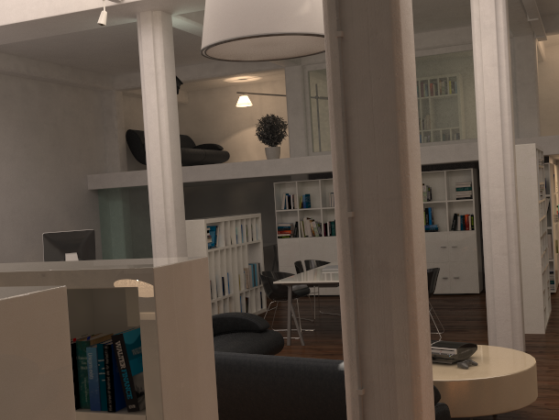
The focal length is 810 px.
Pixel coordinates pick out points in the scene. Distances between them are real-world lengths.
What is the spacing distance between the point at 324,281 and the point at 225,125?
39.0ft

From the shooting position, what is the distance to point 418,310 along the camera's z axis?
170 inches

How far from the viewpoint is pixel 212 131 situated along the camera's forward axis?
22924mm

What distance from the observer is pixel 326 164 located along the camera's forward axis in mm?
16728

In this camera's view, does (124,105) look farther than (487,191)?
Yes

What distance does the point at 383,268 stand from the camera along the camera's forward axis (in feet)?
14.1

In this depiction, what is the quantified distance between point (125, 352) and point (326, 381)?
184 cm

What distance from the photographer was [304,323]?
1390cm

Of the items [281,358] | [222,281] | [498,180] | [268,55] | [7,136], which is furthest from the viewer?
[7,136]

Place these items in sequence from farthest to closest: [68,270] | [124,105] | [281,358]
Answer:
[124,105]
[281,358]
[68,270]

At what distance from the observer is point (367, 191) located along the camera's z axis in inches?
170

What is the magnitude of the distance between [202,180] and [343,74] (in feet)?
44.5

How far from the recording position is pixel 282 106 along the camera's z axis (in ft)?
72.7

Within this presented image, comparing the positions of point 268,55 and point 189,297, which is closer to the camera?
point 189,297

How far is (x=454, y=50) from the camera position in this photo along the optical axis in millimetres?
16757

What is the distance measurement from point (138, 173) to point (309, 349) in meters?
8.18

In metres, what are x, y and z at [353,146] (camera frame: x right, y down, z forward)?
(0.39, -0.34, 4.34)

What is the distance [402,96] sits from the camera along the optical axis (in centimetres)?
427

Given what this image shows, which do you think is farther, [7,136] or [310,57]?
[310,57]

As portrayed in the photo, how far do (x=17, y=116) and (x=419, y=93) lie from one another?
8.31 metres

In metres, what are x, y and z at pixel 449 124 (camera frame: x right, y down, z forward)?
(3.47, -1.75, 16.90)

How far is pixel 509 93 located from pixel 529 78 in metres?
6.38

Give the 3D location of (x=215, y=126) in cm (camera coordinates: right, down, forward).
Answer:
(-180, -236, 2287)
